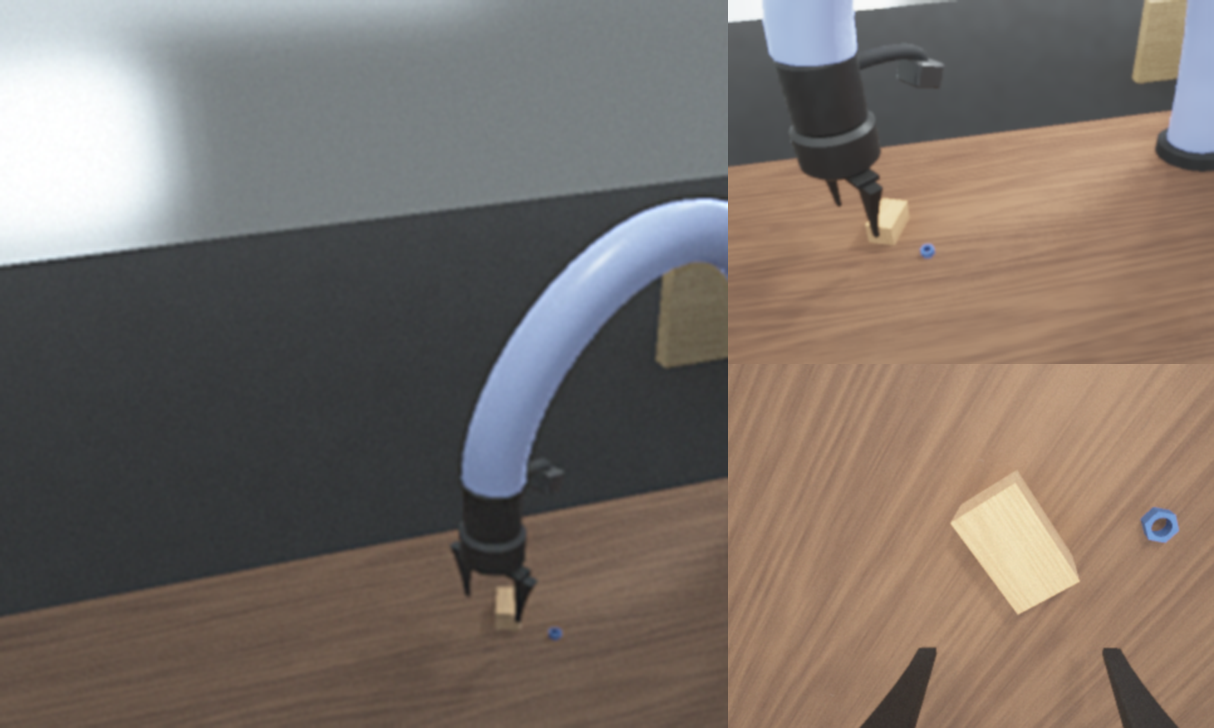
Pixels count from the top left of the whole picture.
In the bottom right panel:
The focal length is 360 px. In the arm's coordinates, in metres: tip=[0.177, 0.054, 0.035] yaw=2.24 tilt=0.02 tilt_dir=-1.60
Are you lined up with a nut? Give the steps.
Nut: at (1163, 532)
Spot straight below the gripper: (1020, 600)
Offset right in the image ~ 0.062 m
Offset up in the image ~ 0.036 m
Image right, in the arm's axes = (cos(yaw), sin(yaw)) = (cos(2.24), sin(2.24)) = (-0.620, 0.784)
Image up, in the arm's axes = (-sin(yaw), cos(yaw)) = (-0.784, -0.620)
Move = offset right * image right + offset up * image up = 0.062 * (-0.620, 0.784) + 0.036 * (-0.784, -0.620) = (-0.067, 0.026) m
New position = tip + move = (0.177, 0.054) + (-0.067, 0.026) = (0.110, 0.080) m
Distance to move = sqrt((-0.067)**2 + 0.026**2) = 0.072 m
Lined up (within 0.02 m)? 0.072 >= 0.02, so no
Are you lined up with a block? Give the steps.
Block: at (1015, 542)
Spot straight below the gripper: (1020, 600)
Offset right in the image ~ -0.001 m
Offset up in the image ~ 0.039 m
Image right, in the arm's axes = (cos(yaw), sin(yaw)) = (cos(2.24), sin(2.24)) = (-0.620, 0.784)
Image up, in the arm's axes = (-sin(yaw), cos(yaw)) = (-0.784, -0.620)
Move = offset right * image right + offset up * image up = -0.001 * (-0.620, 0.784) + 0.039 * (-0.784, -0.620) = (-0.030, -0.025) m
New position = tip + move = (0.177, 0.054) + (-0.030, -0.025) = (0.147, 0.029) m
Distance to move = sqrt((-0.030)**2 + (-0.025)**2) = 0.039 m
Lined up (within 0.02 m)? 0.039 >= 0.02, so no
